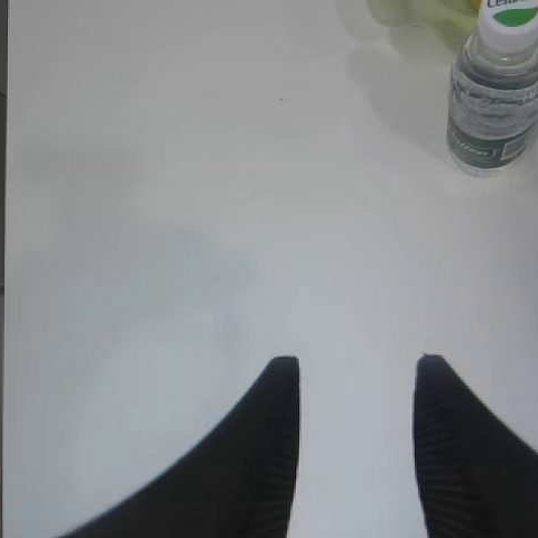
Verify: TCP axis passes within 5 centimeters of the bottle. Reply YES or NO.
NO
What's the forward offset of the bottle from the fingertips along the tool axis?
about 20.5 centimeters
